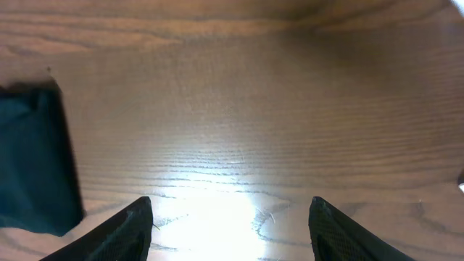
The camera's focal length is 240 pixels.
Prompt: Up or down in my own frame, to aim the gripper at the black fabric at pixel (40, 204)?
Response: down

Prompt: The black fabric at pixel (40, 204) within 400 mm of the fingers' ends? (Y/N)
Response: Y

